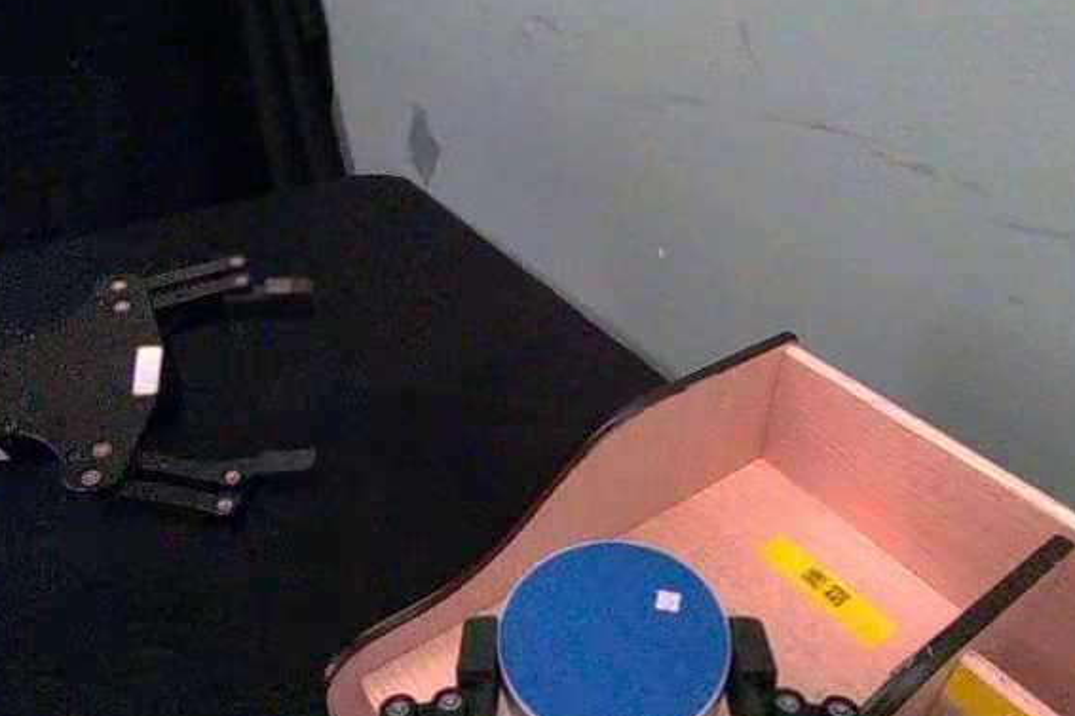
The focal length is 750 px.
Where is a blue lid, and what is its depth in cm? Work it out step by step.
Pixel: (610, 640)
Opposite edges: (498, 644), (730, 644)
Apparent size = 730 - 498 = 232 px
Physical size: about 4.6 cm
Depth = focal length * physical size / apparent size = 750 * 4.6 / 232 = 14.9 cm
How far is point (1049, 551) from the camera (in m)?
0.200
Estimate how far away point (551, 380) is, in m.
0.483
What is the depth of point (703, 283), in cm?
43.0
